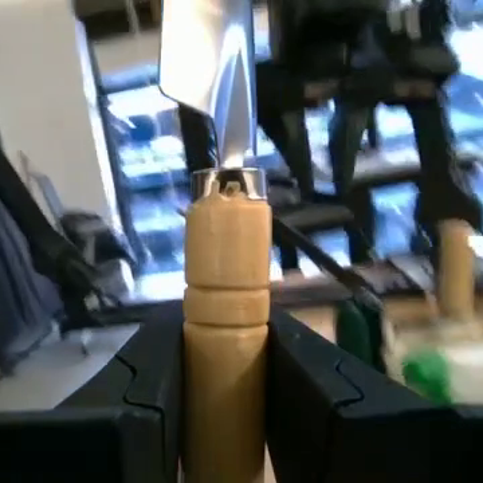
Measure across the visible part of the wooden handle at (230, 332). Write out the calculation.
Real size ≈ 1.6 cm
Opposite edges: (185, 332), (266, 333)
Apparent size = √((266 - 185)² + (333 - 332)²) = 81 px
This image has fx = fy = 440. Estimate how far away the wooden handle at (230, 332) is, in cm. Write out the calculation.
Depth = focal length × real size / apparent size = 440 × 1.6 / 81 = 8.7 cm
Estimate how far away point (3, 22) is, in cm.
319.4
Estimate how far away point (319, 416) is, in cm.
6.3
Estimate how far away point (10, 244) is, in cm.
285.5
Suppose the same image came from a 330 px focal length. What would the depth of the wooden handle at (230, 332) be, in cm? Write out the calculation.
Depth = focal length × real size / apparent size = 330 × 1.6 / 81 = 6.5 cm
